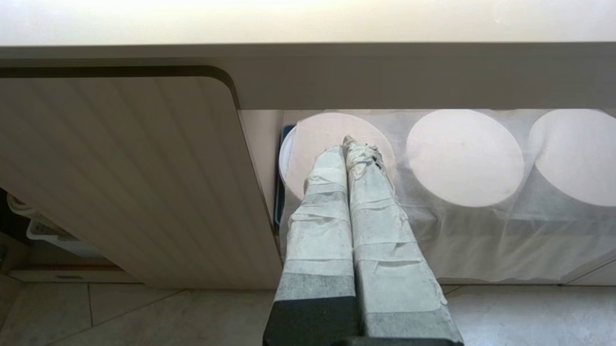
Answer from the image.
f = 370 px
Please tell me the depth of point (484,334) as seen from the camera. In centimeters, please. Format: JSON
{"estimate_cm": 100.2}
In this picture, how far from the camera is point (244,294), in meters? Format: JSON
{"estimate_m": 1.098}
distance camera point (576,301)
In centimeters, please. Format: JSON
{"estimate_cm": 104.1}
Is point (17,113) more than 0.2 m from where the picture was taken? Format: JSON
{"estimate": true}
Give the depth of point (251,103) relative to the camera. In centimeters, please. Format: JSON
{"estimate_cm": 40.8}
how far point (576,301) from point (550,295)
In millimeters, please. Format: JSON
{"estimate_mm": 74}
